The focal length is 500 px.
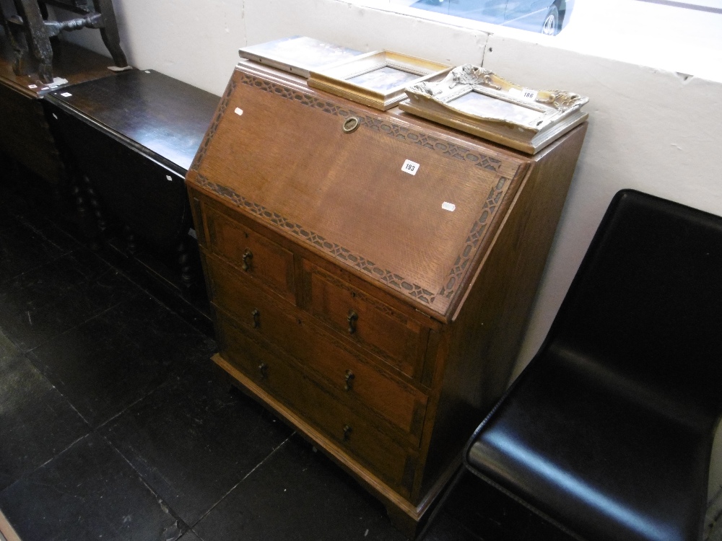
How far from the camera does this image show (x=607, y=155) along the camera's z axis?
3.91ft

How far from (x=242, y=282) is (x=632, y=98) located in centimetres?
106

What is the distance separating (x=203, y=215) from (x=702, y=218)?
120 centimetres

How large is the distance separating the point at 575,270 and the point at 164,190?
1309 millimetres

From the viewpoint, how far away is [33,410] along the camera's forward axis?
1.77 m

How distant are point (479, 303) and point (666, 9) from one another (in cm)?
96

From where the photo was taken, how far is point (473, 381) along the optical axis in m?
1.31

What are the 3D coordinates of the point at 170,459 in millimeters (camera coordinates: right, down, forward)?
(-617, 615, 1635)

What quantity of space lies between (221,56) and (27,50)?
3.10 feet

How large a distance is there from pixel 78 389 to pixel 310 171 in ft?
4.38

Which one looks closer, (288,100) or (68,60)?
(288,100)

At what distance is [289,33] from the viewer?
5.44ft

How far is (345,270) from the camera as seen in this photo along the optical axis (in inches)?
42.0

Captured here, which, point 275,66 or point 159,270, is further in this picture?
point 159,270

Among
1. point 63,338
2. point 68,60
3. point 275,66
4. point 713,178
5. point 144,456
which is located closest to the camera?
point 713,178

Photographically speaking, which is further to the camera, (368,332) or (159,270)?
(159,270)

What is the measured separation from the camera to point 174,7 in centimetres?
200

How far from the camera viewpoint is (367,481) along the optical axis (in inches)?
56.7

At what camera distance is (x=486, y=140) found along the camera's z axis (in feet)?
3.28

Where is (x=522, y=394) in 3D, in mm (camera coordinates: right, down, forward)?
(404, 310, 1261)

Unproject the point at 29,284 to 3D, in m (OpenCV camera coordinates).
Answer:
(-1.50, 0.06, 2.29)

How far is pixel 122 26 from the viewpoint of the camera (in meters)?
2.33

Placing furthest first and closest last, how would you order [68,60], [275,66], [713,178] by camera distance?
[68,60] > [275,66] > [713,178]
